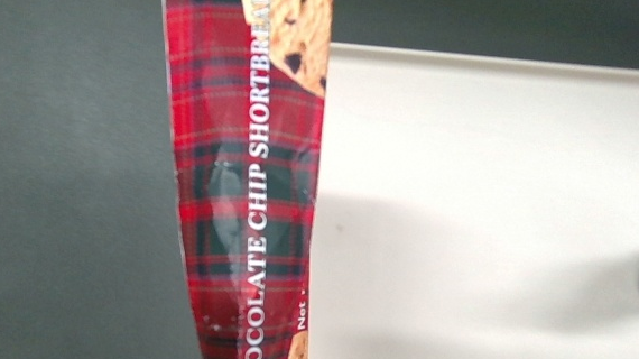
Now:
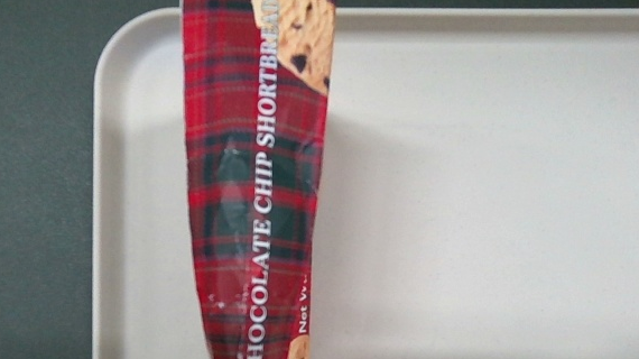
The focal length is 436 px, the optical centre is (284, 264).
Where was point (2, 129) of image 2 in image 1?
hidden
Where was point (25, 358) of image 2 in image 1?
hidden
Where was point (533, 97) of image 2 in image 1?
[510, 114]
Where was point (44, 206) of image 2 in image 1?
hidden
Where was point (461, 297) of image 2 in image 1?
[453, 233]
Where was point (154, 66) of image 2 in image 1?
hidden
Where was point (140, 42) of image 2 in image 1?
hidden
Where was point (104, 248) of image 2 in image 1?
hidden
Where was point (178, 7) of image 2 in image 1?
hidden
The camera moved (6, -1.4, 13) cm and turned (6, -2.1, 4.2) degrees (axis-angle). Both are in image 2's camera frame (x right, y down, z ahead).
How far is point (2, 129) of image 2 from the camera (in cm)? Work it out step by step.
Match in image 1: hidden, so can't triangulate
Depth ~ 19.3 cm
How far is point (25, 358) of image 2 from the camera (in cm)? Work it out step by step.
Match in image 1: hidden, so can't triangulate
Depth ~ 18.9 cm
